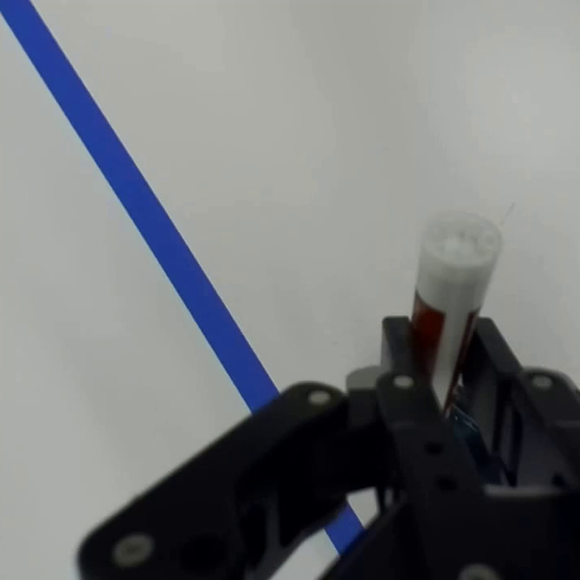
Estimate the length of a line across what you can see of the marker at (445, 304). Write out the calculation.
Real size ~ 1.6 cm
Endpoints: (414, 294), (477, 316)
Apparent size = sqrt((477 - 414)**2 + (316 - 294)**2) = 67 px
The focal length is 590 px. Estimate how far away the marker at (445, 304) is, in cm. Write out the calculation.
Distance from the camera = focal length * real size / apparent size = 590 * 1.6 / 67 = 14.1 cm
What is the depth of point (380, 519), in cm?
9.1
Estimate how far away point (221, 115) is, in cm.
39.0
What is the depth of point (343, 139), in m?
0.373
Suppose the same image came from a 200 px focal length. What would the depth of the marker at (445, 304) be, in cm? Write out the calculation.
Distance from the camera = focal length * real size / apparent size = 200 * 1.6 / 67 = 4.8 cm
